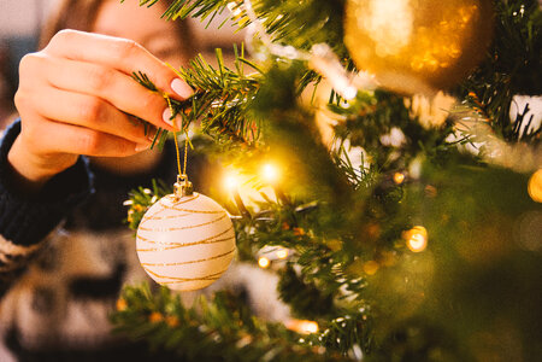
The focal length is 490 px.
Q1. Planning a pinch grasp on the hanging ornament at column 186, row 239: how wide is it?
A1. approx. 0.06 m

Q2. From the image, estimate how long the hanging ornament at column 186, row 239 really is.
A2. approx. 0.09 m

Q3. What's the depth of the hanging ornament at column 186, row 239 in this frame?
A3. approx. 0.29 m

